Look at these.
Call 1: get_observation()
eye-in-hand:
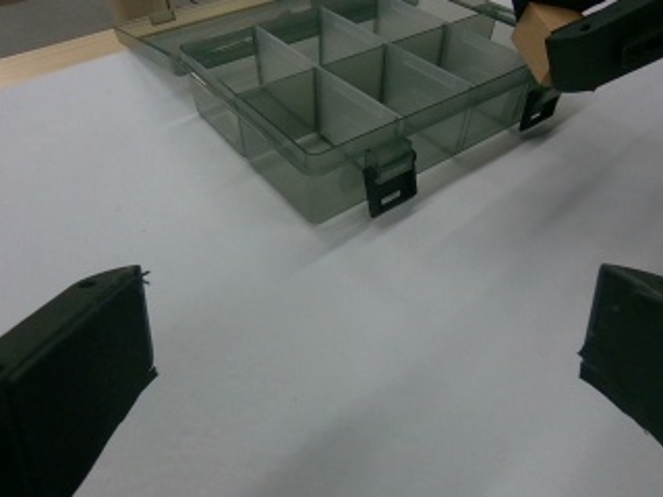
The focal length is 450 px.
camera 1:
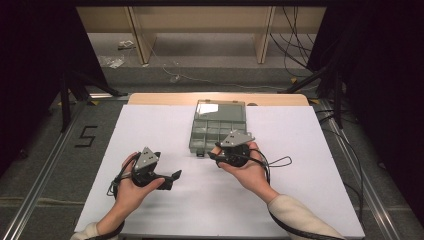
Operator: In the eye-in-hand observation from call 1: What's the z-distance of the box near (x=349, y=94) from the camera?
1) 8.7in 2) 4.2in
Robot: 1
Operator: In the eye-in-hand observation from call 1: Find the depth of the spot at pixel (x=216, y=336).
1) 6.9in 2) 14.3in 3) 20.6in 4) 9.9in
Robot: 1
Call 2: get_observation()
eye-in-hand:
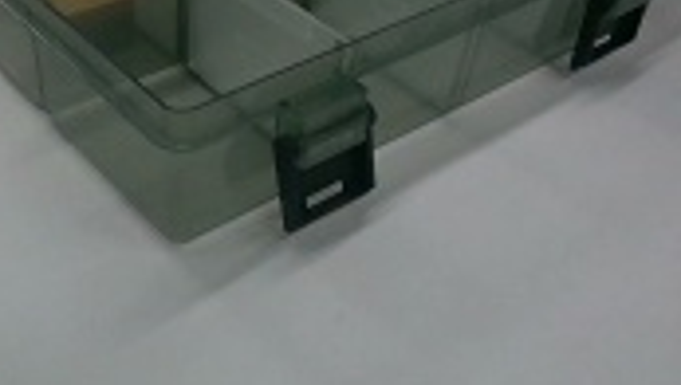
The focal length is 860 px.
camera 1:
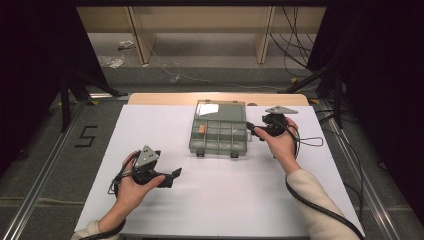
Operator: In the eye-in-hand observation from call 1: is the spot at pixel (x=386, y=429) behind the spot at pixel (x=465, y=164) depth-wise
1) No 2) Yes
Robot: 1
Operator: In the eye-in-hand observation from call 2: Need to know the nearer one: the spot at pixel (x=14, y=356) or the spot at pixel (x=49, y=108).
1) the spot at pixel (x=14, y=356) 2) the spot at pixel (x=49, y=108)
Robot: 1
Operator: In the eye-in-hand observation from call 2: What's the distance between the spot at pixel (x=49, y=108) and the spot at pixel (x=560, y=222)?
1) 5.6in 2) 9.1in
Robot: 1
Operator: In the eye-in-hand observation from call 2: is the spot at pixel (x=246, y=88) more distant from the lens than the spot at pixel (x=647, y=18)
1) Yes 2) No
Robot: 2
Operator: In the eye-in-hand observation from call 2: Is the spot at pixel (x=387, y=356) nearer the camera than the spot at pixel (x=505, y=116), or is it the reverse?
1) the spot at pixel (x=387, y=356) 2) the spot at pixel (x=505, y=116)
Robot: 1
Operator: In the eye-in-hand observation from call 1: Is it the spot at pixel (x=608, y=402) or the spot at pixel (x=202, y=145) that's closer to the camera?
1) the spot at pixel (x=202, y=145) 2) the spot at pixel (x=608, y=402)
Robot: 2
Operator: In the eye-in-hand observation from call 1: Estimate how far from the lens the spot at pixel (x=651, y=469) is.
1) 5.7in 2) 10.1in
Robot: 1
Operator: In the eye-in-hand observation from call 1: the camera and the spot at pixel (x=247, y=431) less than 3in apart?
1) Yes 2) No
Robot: 2
